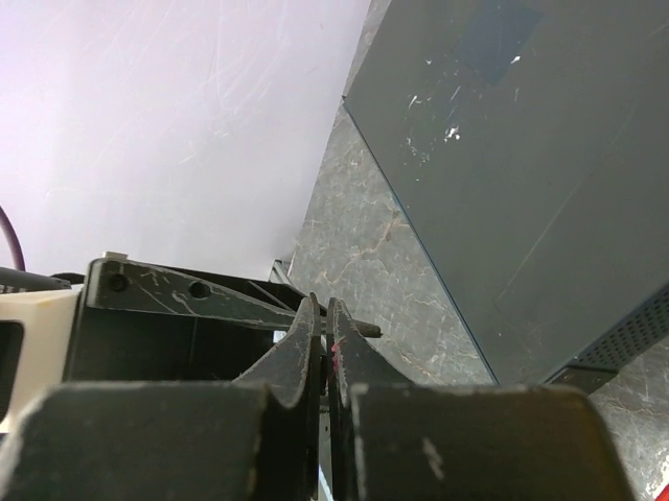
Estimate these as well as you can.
Input: please estimate depth for the spot at (645, 458)
Output: 20.3 cm
Input: How much distance separates the camera from the spot at (527, 273)?
Output: 23.6 cm
Input: Is it the case that the spot at (485, 144) is closer to the camera than the spot at (230, 176)?
Output: Yes
Input: Of the spot at (521, 371) and the spot at (353, 32), which one is farther from the camera?
Output: The spot at (353, 32)
Input: I'd like the distance from the camera to the spot at (190, 260).
Output: 76.8 cm
